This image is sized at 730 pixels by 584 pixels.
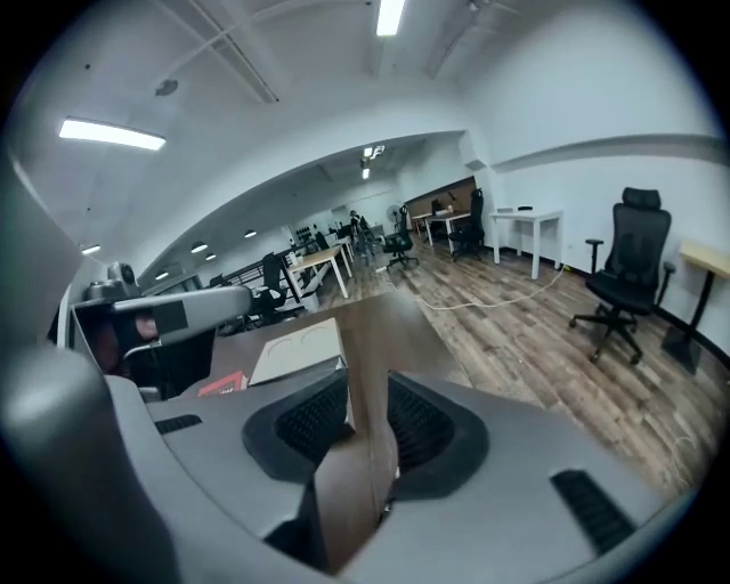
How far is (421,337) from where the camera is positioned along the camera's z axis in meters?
0.404

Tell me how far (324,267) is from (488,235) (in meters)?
3.850

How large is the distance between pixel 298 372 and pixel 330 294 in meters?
2.647

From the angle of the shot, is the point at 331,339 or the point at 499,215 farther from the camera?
the point at 499,215

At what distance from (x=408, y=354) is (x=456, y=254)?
3.021m

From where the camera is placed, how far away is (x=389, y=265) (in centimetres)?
332.9

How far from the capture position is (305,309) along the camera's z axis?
8.738 ft

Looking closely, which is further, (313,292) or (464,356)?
(313,292)

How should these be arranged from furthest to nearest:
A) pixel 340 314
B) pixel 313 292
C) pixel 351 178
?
1. pixel 351 178
2. pixel 313 292
3. pixel 340 314

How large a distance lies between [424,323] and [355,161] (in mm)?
5507

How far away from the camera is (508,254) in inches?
90.48

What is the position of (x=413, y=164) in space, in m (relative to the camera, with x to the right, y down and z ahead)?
(1.281, -3.571, 4.262)

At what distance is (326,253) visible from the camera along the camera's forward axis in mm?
2726

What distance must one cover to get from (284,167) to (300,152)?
0.293 m

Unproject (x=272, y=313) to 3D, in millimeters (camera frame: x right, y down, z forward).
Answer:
(-1391, 348, 2282)

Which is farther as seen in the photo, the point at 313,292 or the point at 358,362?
the point at 313,292

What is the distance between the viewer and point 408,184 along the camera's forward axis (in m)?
4.662

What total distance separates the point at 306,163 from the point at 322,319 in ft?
7.571

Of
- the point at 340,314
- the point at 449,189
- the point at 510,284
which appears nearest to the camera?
the point at 340,314

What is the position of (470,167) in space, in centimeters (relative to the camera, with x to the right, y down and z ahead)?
(163.7, -196.7, 220.4)

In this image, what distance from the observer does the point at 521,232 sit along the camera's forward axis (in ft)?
6.449

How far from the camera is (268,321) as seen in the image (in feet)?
7.551

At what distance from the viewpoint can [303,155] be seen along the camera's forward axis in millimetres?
1882
